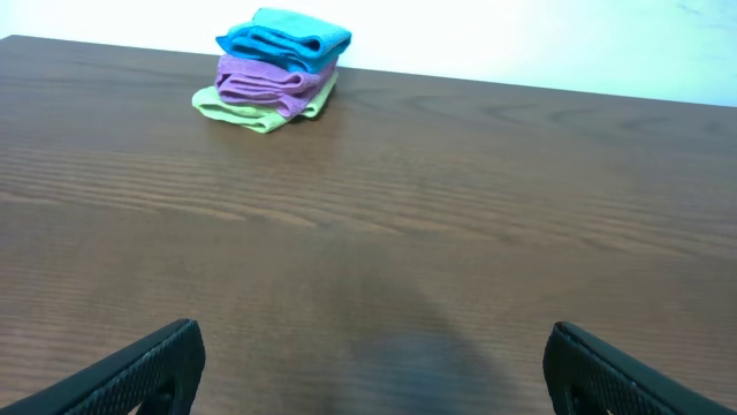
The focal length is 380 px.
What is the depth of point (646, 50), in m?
0.579
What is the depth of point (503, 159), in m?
0.432
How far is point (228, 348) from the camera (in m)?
0.237
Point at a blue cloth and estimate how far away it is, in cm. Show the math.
Position in the image: (288, 39)
Opposite edges: (235, 26), (338, 54)
Size in the image = sqrt((338 - 235)^2 + (54 - 26)^2) = 107 px
Physical size: about 12.1 cm
Distance from the camera = focal length * physical size / size in the image = 380 * 12.1 / 107 = 43.0 cm
